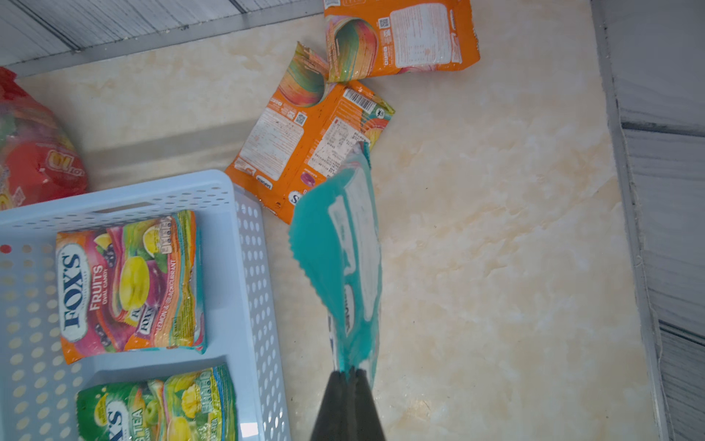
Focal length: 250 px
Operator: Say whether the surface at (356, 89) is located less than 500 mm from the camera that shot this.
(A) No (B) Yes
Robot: (B) Yes
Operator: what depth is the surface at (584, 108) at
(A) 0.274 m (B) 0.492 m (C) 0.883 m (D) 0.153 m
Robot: (A) 0.274 m
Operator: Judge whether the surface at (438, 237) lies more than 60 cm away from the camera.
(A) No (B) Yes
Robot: (A) No
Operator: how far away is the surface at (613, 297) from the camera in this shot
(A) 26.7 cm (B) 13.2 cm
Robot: (A) 26.7 cm
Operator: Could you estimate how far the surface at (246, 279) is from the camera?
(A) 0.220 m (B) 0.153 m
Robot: (A) 0.220 m
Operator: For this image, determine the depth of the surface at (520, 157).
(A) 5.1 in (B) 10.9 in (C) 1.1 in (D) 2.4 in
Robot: (B) 10.9 in
